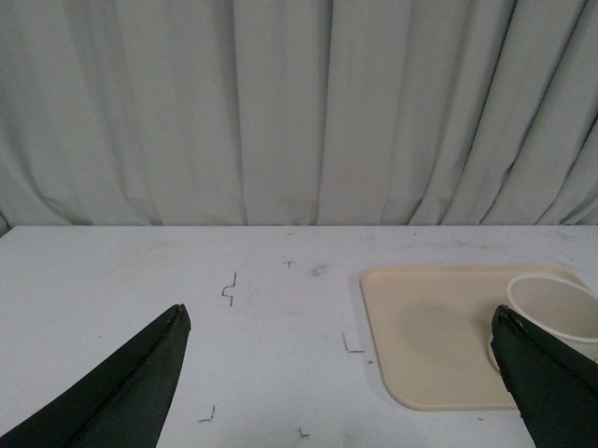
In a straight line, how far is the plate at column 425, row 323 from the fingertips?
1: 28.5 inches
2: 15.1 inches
2
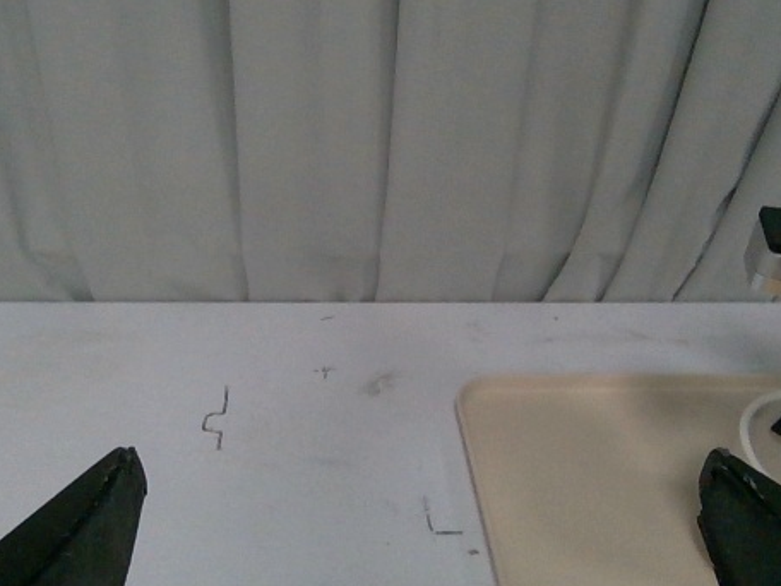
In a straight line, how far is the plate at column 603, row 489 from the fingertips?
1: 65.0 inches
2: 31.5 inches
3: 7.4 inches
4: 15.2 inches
4
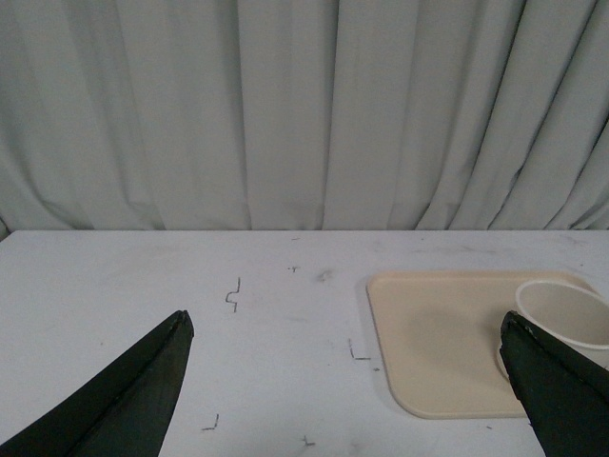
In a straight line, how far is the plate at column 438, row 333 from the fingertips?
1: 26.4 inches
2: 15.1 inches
2
